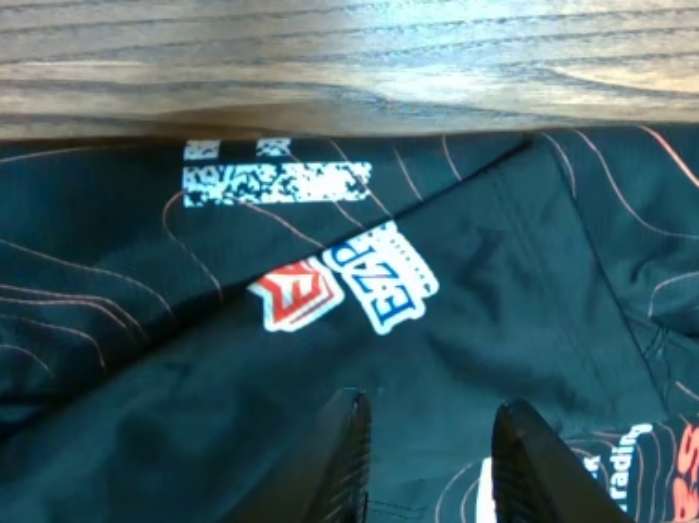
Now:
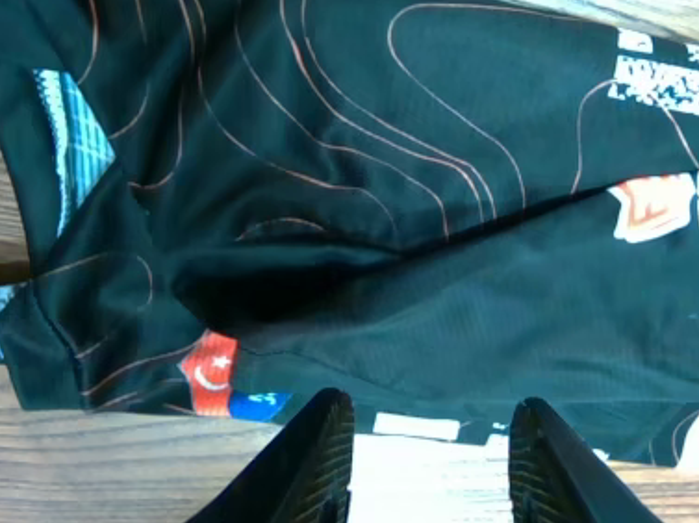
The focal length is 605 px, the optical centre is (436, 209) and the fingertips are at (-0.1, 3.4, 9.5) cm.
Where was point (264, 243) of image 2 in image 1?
out of view
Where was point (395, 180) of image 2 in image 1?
[29, 329]
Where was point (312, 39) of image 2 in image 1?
out of view
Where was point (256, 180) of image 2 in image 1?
out of view
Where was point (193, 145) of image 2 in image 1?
out of view
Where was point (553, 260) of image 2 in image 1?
[214, 368]
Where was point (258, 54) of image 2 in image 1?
out of view
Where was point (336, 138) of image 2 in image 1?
out of view
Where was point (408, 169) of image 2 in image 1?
[37, 316]
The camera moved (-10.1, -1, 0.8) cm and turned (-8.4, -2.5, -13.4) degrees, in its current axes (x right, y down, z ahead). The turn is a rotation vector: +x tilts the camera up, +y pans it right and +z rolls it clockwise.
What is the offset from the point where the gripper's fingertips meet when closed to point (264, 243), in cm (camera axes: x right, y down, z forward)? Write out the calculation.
Match in image 1: out of view, so can't triangulate
Estimated depth ≈ 17.0 cm
Right of the camera = (x − centre x) × depth / focal length = (264 − 436) × 17.0 / 605 = -4.8 cm
Down from the camera = (y − centre y) × depth / focal length = (243 − 209) × 17.0 / 605 = 1.0 cm
Offset = (right, down, depth) − fingertips = (-4.8, 1.0, 17.0) − (-0.1, 3.4, 9.5) = (-4.7, -2.4, 7.5) cm
If I closed now, would that point be between the fingertips? no
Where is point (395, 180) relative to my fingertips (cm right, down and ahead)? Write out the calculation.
Match in image 1: (29, 329)
Lens distortion: small
Without the rotation = (29, 329) rotated by (8.4, 2.5, 13.4) degrees = (63, 147)
Parallax in x = 63 − 395 = -332 px
Pixels from centre = 63 − 436 = -373 px
Depth = (focal length × move right − pixels from centre × move ahead) / parallax = (605 × (-10.1) − (-373) × 0.8) / (-332) = (-6110.5 − (-298.4)) / (-332) = -5812.1 / (-332) = 17.5 cm
Right of the camera = (x − centre x) × depth / focal length = (395 − 436) × 17.5 / 605 = -1.2 cm
Down from the camera = (y − centre y) × depth / focal length = (180 − 209) × 17.5 / 605 = -0.8 cm
Offset = (right, down, depth) − fingertips = (-1.2, -0.8, 17.5) − (-0.1, 3.4, 9.5) = (-1.1, -4.2, 8.0) cm
If I closed now, would that point be between the fingertips? no
